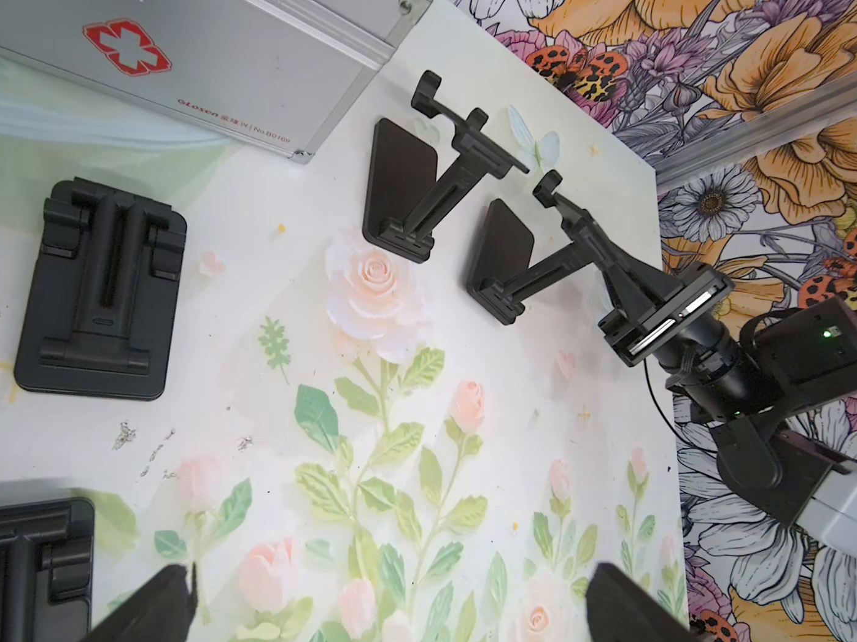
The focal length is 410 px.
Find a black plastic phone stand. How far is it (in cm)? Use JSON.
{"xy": [97, 328], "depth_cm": 22.2}
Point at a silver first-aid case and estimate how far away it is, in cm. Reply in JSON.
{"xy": [261, 70], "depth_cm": 24.4}
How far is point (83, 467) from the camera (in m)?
0.23
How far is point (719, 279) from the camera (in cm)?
34.2
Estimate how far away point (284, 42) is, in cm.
22.7
